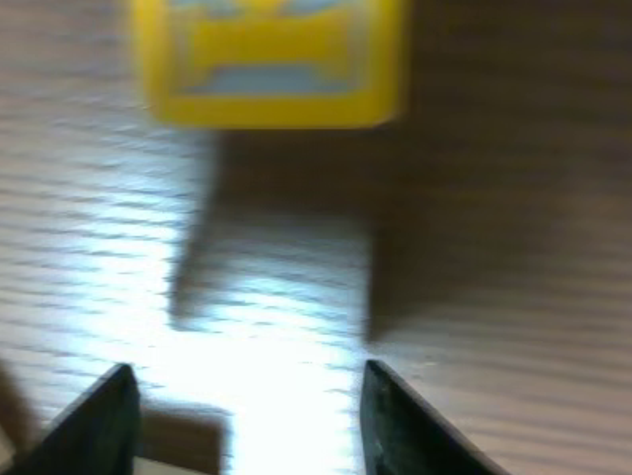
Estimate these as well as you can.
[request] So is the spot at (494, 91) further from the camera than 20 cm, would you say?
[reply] No.
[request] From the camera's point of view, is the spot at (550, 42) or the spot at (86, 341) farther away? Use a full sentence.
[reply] Between the spot at (550, 42) and the spot at (86, 341), the one that lies farther from the camera is the spot at (86, 341).
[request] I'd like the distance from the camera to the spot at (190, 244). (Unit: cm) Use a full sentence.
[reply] The camera's distance to the spot at (190, 244) comes out to 10 cm.
